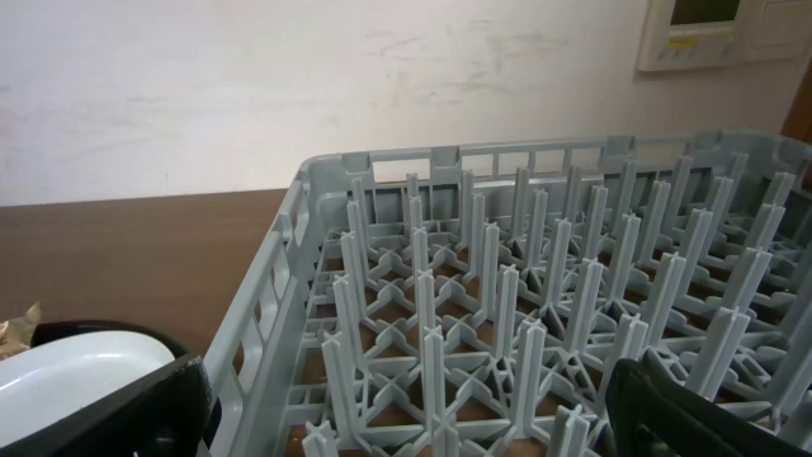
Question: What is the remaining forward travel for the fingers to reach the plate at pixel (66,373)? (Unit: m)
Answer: 0.168

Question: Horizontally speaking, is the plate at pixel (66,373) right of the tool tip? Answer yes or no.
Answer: No

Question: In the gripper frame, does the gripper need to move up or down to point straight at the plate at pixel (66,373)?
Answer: down

